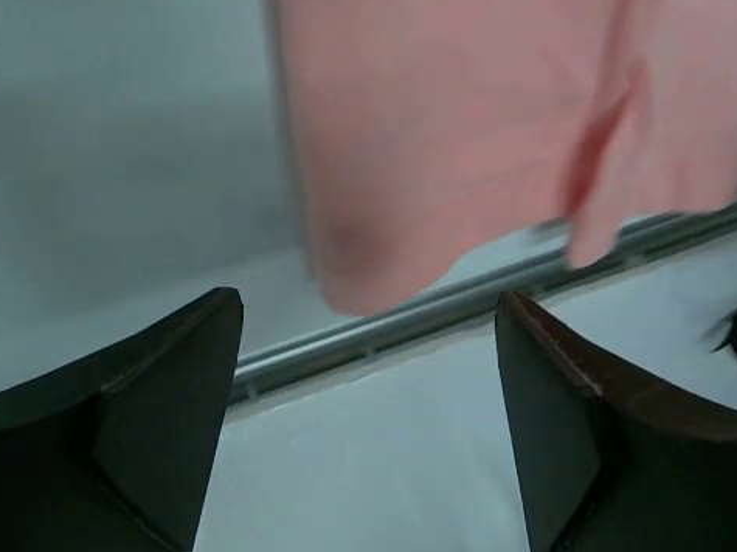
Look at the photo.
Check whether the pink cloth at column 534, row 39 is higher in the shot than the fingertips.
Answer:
yes
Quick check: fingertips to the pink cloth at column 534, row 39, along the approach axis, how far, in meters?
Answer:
~0.086 metres
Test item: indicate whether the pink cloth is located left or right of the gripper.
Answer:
right
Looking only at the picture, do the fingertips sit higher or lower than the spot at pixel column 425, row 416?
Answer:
higher
